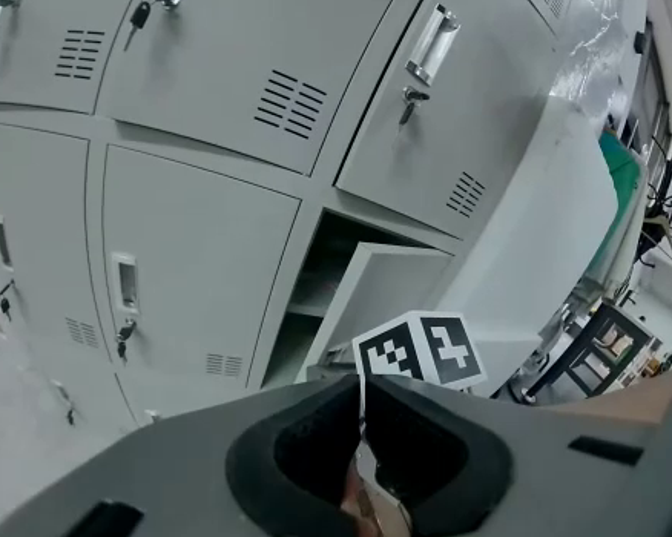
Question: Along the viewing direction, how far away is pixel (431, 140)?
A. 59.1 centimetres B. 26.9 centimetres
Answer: B.

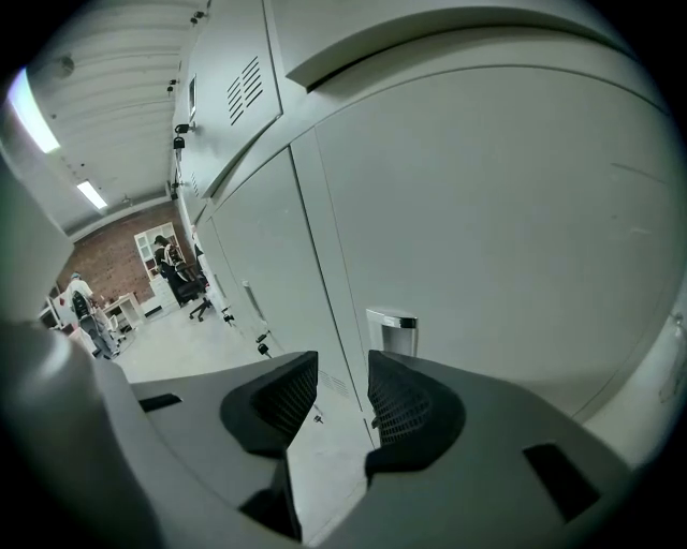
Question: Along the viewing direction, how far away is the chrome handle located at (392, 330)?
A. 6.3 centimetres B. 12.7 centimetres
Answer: B.

